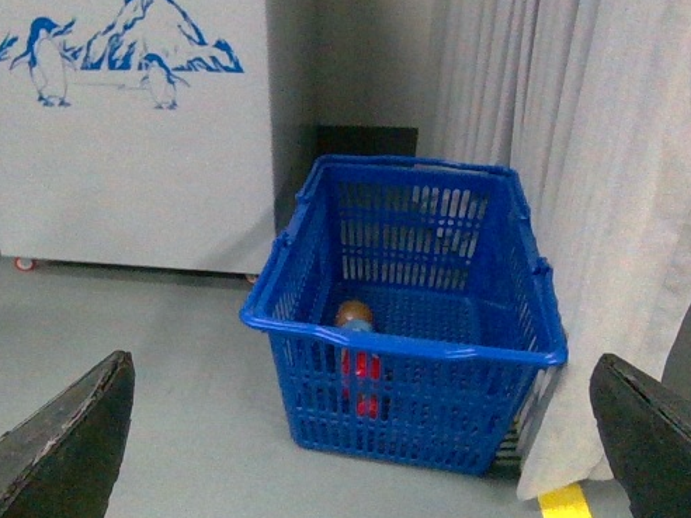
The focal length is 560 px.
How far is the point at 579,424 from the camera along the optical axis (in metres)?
0.582

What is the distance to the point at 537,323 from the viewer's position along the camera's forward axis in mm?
612

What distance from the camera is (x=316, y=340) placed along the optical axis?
57.3 centimetres

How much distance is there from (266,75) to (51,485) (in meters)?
0.756

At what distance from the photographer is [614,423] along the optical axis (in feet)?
0.317

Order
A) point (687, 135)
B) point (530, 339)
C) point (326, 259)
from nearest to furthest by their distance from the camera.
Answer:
point (687, 135)
point (530, 339)
point (326, 259)

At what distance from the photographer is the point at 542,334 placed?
23.25 inches

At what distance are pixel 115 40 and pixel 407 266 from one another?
0.565 metres

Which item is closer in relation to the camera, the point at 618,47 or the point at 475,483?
the point at 618,47

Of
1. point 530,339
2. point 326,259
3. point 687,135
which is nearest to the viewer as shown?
point 687,135

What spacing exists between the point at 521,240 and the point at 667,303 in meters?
0.210

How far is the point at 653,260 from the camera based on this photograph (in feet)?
1.606

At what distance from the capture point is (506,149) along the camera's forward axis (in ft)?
2.791

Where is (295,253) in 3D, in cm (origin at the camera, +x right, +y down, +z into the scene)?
(-6.3, -0.7, 69.9)

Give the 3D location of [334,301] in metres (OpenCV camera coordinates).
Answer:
(-0.018, 0.069, 0.931)

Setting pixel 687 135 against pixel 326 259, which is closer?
pixel 687 135

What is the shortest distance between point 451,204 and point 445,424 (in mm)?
368

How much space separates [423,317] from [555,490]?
0.315m

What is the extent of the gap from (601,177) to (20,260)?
1.031 meters

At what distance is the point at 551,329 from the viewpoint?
1.892 ft

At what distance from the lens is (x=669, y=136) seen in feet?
1.430

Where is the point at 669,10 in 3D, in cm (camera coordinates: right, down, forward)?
(23.1, -17.8, 40.8)

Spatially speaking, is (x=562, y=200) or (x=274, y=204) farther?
(x=274, y=204)
